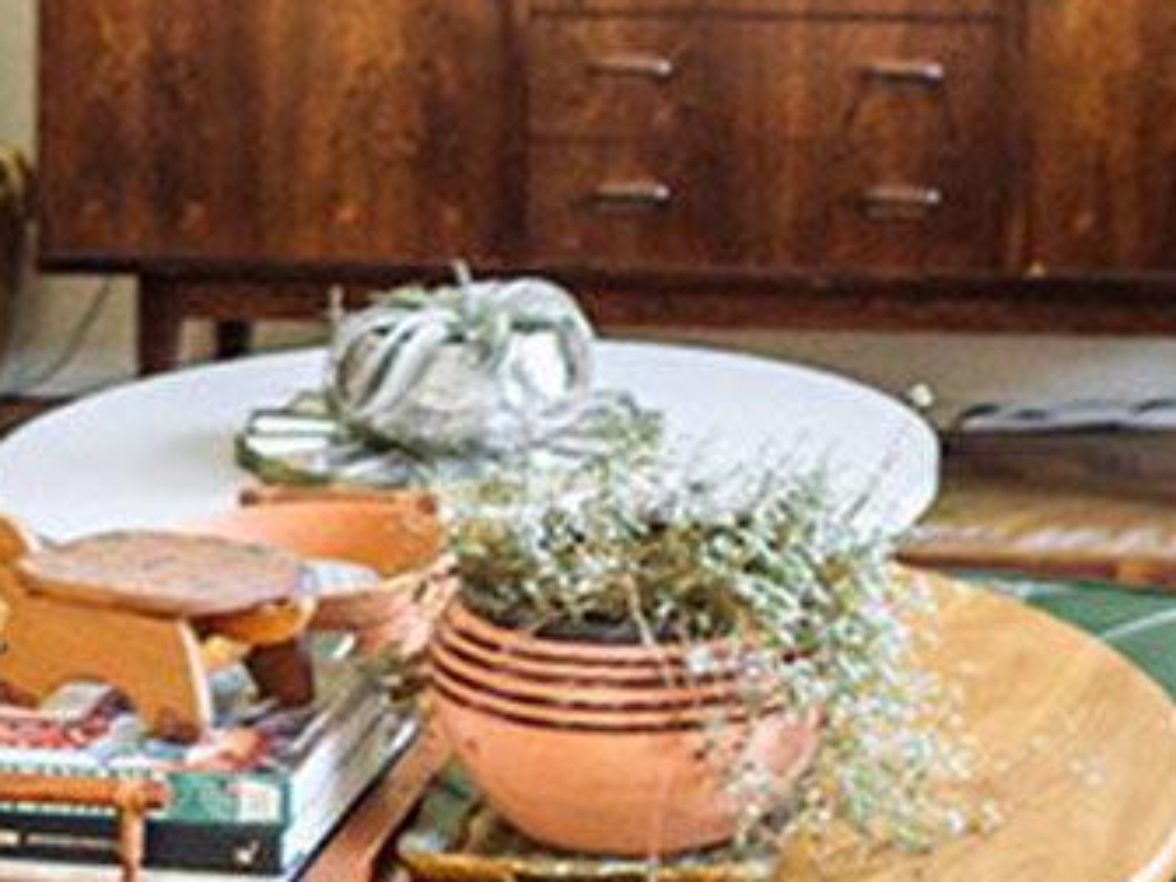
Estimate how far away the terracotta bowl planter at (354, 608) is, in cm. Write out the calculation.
Edges: (182, 529), (445, 534)
Actual size ≈ 16.2 cm
Size in pixels = √((445 - 182)² + (534 - 529)²) = 263 px
Focal length ≈ 4260 px
Distance = focal length · actual size / size in pixels = 4260 · 16.2 / 263 = 262.4 cm
